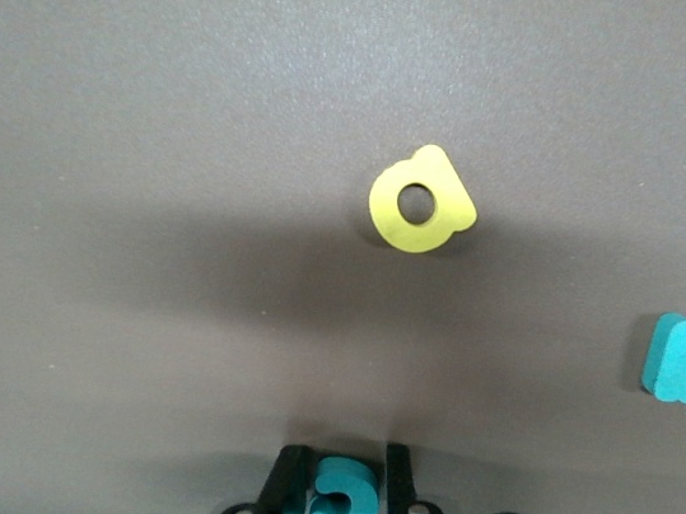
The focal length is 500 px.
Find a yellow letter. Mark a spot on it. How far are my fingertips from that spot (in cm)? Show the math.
Where the fingertips would meet: at (344, 474), depth ≈ 16.4 cm
Yellow letter: at (429, 168), depth ≈ 12.8 cm
Forward = object depth - fingertip depth = 12.8 - 16.4 = -3.6 cm
Right of the fingertips ≈ 2.4 cm
Down from the fingertips ≈ -9.3 cm
Total distance = sqrt(forward^2 + right^2 + down^2) = sqrt((-3.6)^2 + 2.4^2 + (-9.3)^2) = 10.3 cm
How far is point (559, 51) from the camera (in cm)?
12.7
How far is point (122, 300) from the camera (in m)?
0.142
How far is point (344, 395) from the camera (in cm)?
15.0
